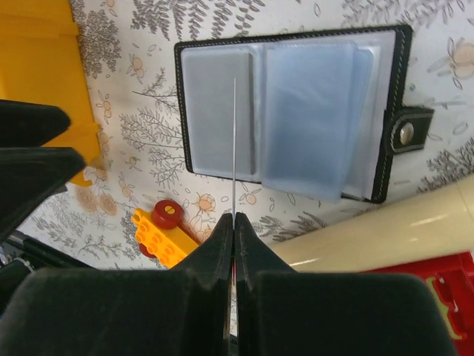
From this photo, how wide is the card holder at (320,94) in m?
roughly 0.104 meters
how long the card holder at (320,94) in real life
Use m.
roughly 0.170 meters
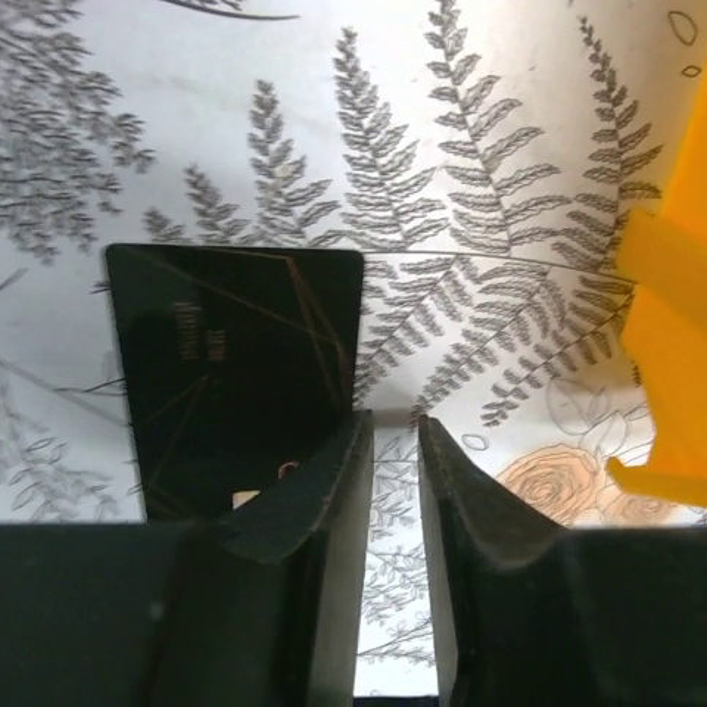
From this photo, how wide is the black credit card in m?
roughly 0.053 meters
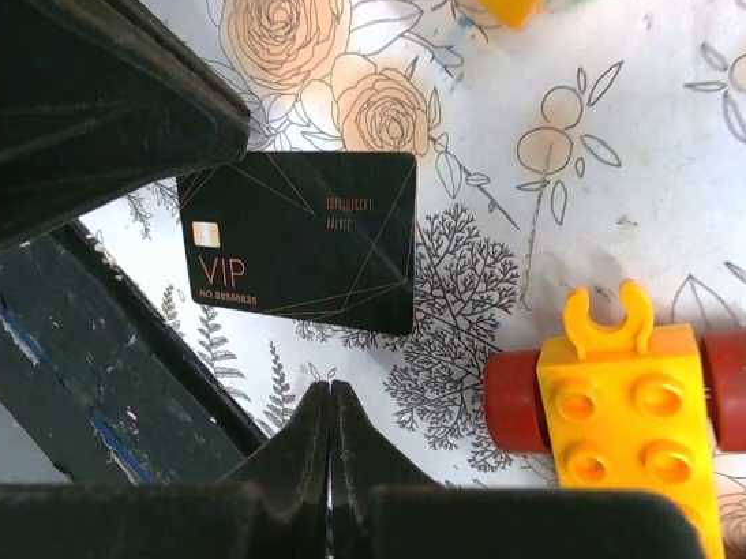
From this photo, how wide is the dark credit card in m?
roughly 0.053 meters
